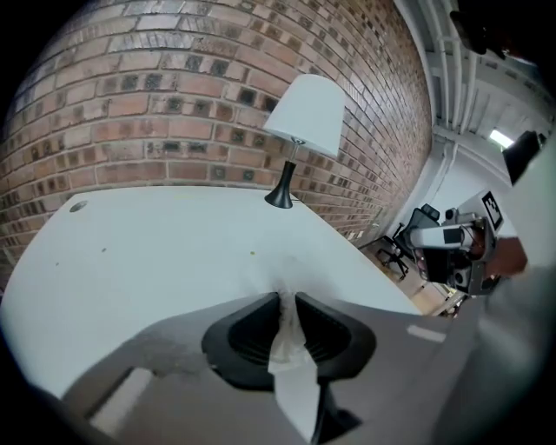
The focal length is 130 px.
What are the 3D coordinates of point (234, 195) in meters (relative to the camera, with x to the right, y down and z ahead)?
(-0.145, -0.094, 0.375)

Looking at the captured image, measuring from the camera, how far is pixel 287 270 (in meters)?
0.207

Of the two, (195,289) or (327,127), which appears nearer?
(195,289)

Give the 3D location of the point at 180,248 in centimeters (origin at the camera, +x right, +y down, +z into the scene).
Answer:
(-15.9, 3.2, 17.3)

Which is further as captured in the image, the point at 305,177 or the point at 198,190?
the point at 305,177

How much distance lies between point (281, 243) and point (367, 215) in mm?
1311

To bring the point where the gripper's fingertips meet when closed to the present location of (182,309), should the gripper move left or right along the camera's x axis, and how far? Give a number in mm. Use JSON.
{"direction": "left", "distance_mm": 118}

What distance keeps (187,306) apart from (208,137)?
1.322 feet

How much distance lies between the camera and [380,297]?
20.5 cm

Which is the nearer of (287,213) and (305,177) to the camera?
(287,213)

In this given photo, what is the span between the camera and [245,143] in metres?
0.363

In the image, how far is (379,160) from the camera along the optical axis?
0.774 m

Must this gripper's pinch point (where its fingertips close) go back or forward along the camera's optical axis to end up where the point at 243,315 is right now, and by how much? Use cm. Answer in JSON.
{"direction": "back", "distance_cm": 4.4}

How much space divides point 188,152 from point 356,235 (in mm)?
1553

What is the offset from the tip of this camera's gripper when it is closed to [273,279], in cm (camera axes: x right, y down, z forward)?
(-2.2, 2.3, 7.5)

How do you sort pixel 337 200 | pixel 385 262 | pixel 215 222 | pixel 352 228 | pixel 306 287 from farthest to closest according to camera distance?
1. pixel 385 262
2. pixel 352 228
3. pixel 337 200
4. pixel 215 222
5. pixel 306 287

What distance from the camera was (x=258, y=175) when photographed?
450mm

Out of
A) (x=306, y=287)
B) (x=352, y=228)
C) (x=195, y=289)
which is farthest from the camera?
(x=352, y=228)

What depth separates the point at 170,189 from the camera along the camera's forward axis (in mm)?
300

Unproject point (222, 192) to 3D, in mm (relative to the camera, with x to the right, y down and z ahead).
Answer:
(-182, -107, 373)

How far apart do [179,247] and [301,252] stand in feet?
0.712

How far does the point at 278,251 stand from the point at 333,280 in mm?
112

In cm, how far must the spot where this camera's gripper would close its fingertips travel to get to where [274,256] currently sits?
11.7

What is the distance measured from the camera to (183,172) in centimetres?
31.9

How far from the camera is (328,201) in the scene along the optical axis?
74.7cm

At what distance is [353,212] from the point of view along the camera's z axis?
0.999 meters

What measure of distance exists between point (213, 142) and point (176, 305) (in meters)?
0.399
